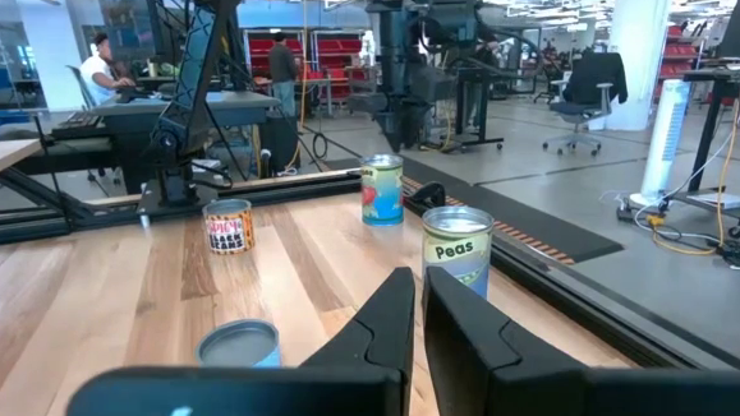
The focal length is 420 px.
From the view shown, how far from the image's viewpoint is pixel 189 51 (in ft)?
2.060

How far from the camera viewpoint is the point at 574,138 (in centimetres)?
475.5

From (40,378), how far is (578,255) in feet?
7.945

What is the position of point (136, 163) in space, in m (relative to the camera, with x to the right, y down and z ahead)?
(-0.602, -0.113, 1.083)

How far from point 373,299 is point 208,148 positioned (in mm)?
1108

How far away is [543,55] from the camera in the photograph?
15.880ft

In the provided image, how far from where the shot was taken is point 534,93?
5.249 m

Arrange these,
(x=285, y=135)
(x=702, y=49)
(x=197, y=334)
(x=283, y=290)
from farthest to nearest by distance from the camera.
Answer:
(x=702, y=49), (x=285, y=135), (x=283, y=290), (x=197, y=334)

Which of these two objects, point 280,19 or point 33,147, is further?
point 280,19

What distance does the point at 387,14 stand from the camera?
585 millimetres

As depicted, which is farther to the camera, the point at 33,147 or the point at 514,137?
the point at 514,137

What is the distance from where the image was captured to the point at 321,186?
0.806 metres

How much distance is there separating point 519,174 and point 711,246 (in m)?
1.706

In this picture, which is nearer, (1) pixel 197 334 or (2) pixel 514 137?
(1) pixel 197 334

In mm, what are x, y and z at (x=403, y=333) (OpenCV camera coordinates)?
(6, 21, 68)

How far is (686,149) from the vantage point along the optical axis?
3.827 metres

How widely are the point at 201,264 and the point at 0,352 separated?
0.678ft

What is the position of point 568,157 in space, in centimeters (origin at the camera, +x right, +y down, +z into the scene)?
(209.0, -53.1, 429.7)

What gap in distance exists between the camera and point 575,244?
2.423 meters

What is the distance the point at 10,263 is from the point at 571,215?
297.3 cm

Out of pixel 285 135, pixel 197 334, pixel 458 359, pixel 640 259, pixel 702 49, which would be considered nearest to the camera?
pixel 458 359

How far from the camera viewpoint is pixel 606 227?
2621mm

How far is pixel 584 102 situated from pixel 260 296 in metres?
4.792
